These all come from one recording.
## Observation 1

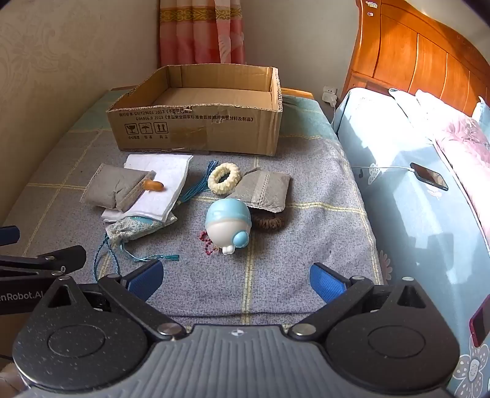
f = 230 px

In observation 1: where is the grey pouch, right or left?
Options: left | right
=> left
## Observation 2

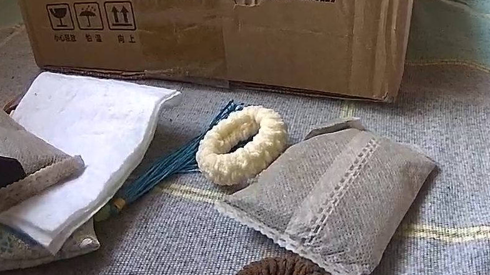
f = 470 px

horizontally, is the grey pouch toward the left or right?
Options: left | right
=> right
